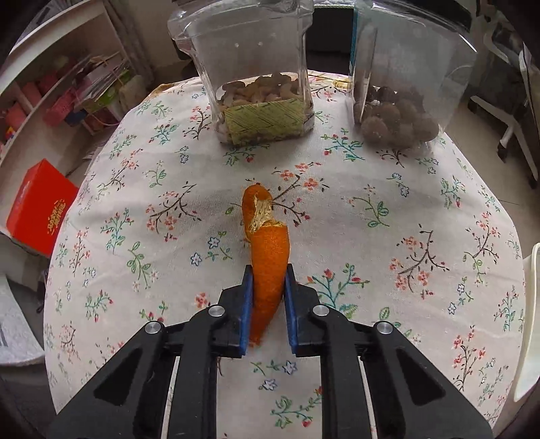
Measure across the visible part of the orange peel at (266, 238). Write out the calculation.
Physical span ≈ 8.1 cm
Endpoints: (264, 187), (271, 321)
Apparent span = √((271 - 264)² + (321 - 187)²) = 134 px
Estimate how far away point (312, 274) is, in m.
0.13
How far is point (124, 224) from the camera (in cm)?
16.7
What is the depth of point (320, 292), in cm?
12.5
